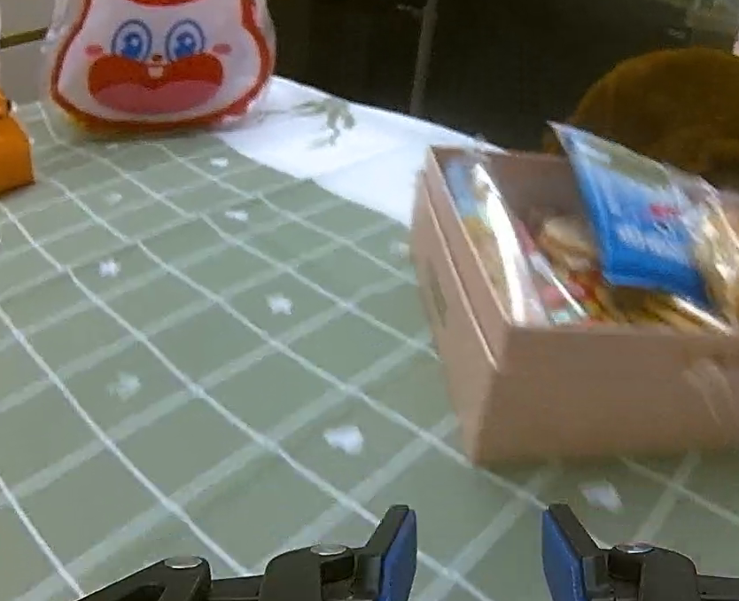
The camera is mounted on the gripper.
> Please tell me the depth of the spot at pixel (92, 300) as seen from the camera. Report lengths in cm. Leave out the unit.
35.3
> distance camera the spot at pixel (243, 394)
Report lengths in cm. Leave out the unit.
29.8
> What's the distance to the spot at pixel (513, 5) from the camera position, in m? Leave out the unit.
2.138
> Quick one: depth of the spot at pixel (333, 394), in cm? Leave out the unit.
30.1
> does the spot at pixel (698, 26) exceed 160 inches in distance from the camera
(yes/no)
No
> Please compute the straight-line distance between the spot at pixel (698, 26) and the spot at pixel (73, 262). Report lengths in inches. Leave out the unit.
77.8
